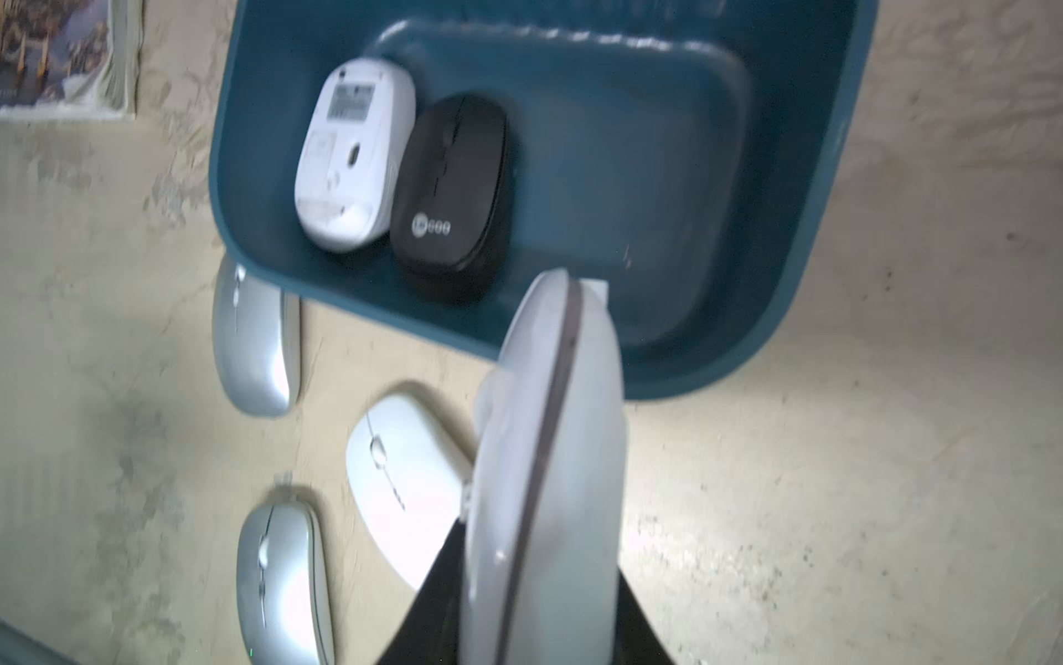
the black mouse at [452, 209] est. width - 6cm
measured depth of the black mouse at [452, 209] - 18cm
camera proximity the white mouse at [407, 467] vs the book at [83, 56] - The white mouse
